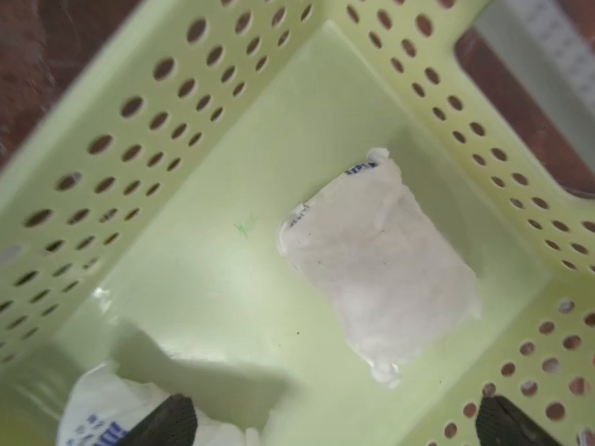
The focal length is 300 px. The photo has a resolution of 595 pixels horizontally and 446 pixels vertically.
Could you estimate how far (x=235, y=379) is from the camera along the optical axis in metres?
0.178

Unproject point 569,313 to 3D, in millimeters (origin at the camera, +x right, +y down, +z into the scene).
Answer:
(146, 45, 142)

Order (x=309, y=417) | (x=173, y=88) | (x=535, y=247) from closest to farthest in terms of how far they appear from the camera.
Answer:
(x=173, y=88), (x=535, y=247), (x=309, y=417)

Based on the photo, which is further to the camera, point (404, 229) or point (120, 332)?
point (120, 332)

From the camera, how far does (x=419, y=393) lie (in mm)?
173

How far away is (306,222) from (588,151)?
0.354 ft

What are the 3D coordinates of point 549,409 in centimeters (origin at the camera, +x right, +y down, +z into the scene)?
(12.2, 8.4, 12.7)

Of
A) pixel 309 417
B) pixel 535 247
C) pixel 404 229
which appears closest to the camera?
pixel 404 229

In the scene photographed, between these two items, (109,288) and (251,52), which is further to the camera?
(109,288)

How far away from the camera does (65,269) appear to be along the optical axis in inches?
5.71

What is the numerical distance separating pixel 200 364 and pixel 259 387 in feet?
0.118

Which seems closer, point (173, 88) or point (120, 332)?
point (173, 88)

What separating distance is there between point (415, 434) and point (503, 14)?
7.95 inches

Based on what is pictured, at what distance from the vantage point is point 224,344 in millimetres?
177

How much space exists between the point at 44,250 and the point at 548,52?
18.2 centimetres

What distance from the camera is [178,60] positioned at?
0.103 m

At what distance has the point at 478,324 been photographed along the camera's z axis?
16.7cm

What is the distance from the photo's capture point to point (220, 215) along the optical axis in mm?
171

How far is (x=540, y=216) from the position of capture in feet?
0.437

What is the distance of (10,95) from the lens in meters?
0.178

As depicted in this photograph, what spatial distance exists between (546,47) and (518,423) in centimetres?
10.1

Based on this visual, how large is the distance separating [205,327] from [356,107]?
14.1 centimetres

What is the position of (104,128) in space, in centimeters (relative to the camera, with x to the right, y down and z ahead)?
(-5.8, -2.7, 10.2)
